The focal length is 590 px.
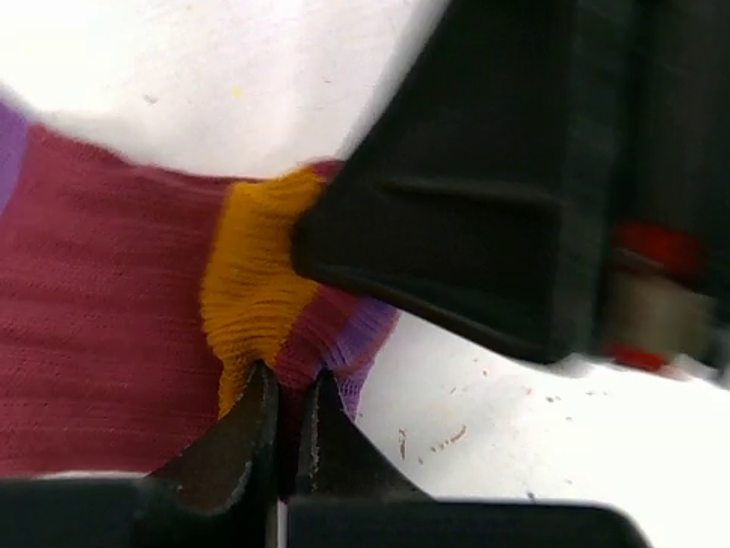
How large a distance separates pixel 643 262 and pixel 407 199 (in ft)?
0.155

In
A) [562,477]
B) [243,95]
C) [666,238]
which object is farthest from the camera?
[562,477]

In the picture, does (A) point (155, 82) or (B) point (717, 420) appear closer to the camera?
(A) point (155, 82)

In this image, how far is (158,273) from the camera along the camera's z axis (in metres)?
0.145

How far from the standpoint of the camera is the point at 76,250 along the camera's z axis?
13.7 cm

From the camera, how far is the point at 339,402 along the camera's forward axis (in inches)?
4.51

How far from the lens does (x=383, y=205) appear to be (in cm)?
12.1

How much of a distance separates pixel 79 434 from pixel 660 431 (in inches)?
7.73

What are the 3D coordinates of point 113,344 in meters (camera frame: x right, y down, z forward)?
(-0.062, 0.017, 0.139)

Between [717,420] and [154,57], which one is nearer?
[154,57]

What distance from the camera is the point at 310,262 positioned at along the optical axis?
137 millimetres

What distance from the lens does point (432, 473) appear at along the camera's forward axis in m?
0.181

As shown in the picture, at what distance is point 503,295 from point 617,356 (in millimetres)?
23

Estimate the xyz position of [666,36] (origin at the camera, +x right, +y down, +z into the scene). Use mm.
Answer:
(37, -29, 77)

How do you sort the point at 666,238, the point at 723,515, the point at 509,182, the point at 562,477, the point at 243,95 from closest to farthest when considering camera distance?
the point at 666,238, the point at 509,182, the point at 243,95, the point at 562,477, the point at 723,515

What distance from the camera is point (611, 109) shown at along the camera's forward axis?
0.082m

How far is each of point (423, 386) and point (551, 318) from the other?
9.3 centimetres

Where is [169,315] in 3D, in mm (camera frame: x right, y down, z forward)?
(-50, 10, 146)

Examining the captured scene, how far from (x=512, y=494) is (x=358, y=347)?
90mm

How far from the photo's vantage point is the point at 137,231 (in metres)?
0.143

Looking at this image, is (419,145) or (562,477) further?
(562,477)

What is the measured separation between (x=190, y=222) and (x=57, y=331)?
4.1 centimetres

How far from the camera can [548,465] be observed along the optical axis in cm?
19.8
